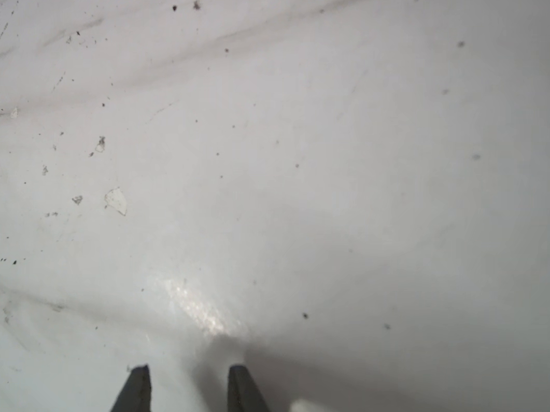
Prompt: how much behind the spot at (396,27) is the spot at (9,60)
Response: 6.8cm

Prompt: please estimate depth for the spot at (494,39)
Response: 8.8cm

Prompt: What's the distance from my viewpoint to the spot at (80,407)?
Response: 12.1cm

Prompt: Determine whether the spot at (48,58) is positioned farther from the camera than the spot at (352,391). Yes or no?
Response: Yes

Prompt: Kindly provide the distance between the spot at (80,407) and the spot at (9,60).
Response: 17.1cm

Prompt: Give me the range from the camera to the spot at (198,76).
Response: 11.4cm

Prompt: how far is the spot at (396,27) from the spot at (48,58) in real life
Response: 15.1cm

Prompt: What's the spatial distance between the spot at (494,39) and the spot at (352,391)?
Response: 8.0cm

